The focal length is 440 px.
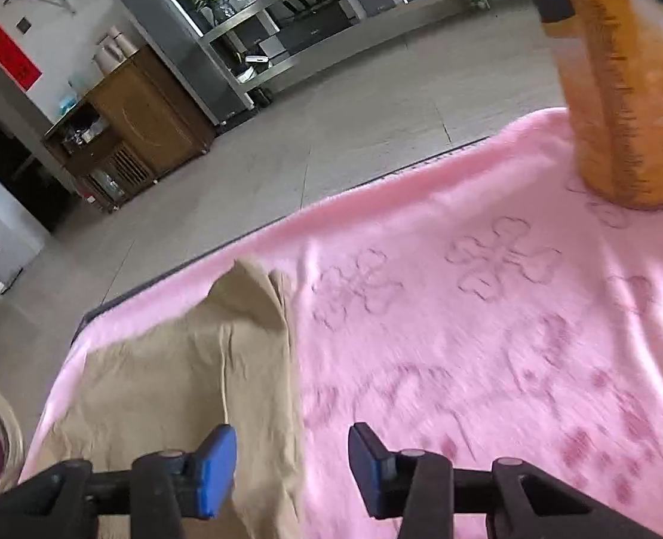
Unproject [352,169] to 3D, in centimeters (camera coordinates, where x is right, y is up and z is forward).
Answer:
(6.1, 28.1, 123.3)

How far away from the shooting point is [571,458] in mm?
149

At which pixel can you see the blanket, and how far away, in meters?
(523,334), 0.200 meters

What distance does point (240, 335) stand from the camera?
0.285 meters

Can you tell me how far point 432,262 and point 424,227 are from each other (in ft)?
0.110

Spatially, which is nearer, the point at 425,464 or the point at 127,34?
the point at 425,464

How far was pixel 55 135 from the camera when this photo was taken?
6.547 feet

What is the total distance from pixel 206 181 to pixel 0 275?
7.976 ft

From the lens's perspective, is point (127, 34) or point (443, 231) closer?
point (443, 231)

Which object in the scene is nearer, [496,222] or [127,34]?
[496,222]

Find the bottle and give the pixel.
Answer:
[613,65]

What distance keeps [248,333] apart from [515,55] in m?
1.435

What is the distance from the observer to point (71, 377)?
0.404 meters

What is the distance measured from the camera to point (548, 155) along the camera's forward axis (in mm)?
276

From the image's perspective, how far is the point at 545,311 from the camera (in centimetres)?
20.2

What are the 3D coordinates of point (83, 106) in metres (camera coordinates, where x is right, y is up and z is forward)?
(-1.207, 0.864, 1.885)

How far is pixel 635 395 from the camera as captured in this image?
5.90 inches

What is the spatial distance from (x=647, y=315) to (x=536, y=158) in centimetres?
14.7

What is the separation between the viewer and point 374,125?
137.8 cm

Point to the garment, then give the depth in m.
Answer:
(195, 394), 0.261 m
